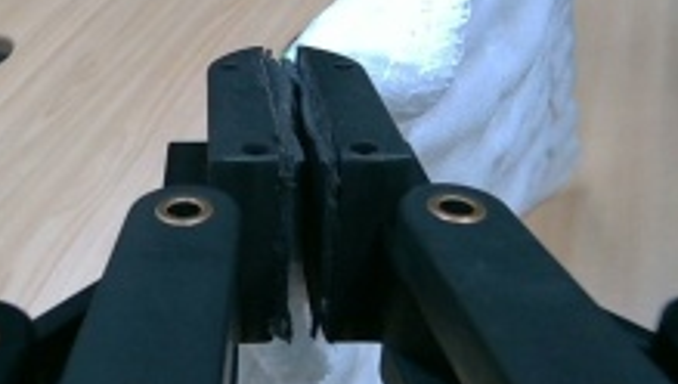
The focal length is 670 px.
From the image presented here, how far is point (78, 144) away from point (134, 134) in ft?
0.12

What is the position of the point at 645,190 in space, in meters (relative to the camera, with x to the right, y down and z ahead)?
(0.162, -0.002, 0.389)

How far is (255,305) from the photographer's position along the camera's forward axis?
3.56 inches

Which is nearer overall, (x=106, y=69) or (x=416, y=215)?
(x=416, y=215)

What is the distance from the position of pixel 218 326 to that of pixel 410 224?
1.04 inches

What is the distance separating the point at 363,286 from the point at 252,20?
0.45 metres

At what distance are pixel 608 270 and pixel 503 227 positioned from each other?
0.986 ft

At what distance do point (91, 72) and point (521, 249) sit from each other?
17.74 inches

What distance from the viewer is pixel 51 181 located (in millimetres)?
397

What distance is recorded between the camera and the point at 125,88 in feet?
1.49

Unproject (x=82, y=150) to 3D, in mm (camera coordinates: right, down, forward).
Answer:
(-166, -26, 415)

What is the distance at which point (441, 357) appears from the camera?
7.7 cm

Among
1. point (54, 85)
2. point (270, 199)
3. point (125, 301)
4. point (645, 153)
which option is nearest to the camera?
point (125, 301)

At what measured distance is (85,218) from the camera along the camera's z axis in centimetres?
37.6

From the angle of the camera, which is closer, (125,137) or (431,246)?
(431,246)

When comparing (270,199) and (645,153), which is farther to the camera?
(645,153)

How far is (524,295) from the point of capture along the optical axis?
6.7 cm

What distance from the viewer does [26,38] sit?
1.640ft

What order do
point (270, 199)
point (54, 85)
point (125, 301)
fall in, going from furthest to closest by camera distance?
point (54, 85), point (270, 199), point (125, 301)

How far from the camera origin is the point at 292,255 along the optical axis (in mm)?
96

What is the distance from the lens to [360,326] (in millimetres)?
93

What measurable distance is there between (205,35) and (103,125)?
0.12 metres

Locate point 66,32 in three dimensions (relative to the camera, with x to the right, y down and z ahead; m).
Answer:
(-0.218, -0.127, 0.505)
